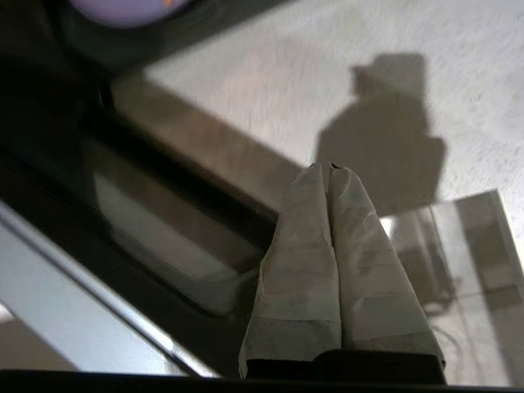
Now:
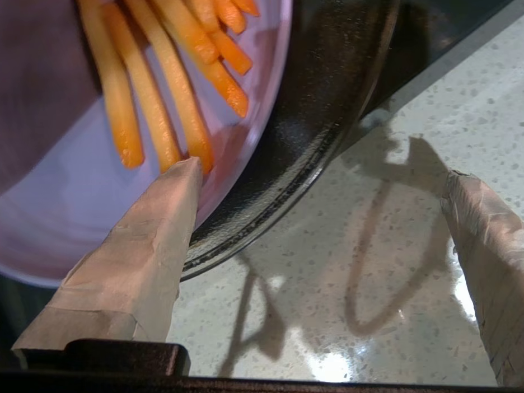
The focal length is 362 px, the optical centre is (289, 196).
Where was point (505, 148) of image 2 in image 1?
[320, 36]
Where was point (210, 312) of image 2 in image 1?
[169, 82]
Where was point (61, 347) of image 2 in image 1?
on the gripper
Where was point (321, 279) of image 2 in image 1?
[226, 77]
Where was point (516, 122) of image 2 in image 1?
[327, 26]
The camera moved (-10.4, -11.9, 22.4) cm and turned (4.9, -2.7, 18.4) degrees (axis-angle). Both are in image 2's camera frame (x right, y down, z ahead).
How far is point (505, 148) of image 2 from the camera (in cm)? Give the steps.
Match in image 1: (320, 36)
Lens distortion: small
With the camera's turn undone = (320, 36) rotated by (-4.9, 2.7, -18.4) degrees = (290, 67)
Parallax in x = 290 - 505 = -215 px
Pixels from centre = 290 - 289 = 1 px
Depth = (focal length * move right - pixels from centre * move ahead) / parallax = (362 * (-10.4) - 1 * 22.4) / (-215) = (-3764.8 - 22.4) / (-215) = -3787.2 / (-215) = 17.6 cm
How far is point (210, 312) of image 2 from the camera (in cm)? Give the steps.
Match in image 1: (169, 82)
Lens distortion: small
With the camera's turn undone = (169, 82) rotated by (-4.9, 2.7, -18.4) degrees = (166, 155)
Parallax in y = 155 - 312 = -157 px
Pixels from centre = 155 - 196 = -41 px
Depth = (focal length * move down - pixels from centre * move ahead) / parallax = (362 * (-11.9) - (-41) * 22.4) / (-157) = (-4307.8 - (-918.4)) / (-157) = -3389.4 / (-157) = 21.6 cm
